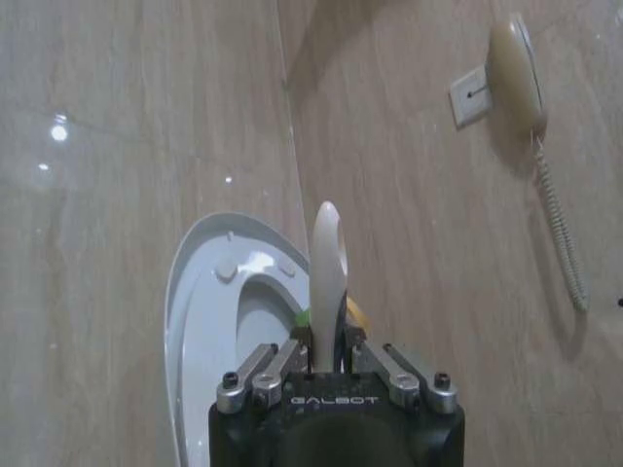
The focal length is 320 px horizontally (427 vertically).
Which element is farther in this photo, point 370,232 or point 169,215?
point 370,232

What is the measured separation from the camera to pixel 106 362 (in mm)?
573

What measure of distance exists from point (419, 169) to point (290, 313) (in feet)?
1.637

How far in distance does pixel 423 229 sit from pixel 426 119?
8.85 inches

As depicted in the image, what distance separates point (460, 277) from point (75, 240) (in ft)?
2.729

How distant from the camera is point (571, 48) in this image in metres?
0.659

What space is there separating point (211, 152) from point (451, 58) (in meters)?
0.665

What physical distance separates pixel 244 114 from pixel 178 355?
735 millimetres

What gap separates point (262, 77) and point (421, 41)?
537mm

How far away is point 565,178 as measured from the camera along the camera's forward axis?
657 mm

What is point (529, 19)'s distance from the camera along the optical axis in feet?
2.316

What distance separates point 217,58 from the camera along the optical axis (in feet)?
3.162

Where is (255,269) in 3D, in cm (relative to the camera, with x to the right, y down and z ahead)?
(-9.7, 4.1, 54.4)

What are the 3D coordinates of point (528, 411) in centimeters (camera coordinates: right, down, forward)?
(47.1, 28.4, 68.0)

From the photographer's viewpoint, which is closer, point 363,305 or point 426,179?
point 426,179

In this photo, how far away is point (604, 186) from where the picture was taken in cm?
61.7

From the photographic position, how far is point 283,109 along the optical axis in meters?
1.169

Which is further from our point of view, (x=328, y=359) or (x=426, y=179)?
(x=426, y=179)

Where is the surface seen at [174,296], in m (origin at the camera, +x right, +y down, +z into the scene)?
(-0.187, 0.061, 0.433)

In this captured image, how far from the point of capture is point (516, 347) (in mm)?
699

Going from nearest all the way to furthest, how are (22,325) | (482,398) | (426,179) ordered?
(22,325) < (482,398) < (426,179)

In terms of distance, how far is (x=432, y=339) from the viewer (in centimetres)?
82.0

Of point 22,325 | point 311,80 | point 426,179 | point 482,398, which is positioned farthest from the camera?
point 311,80
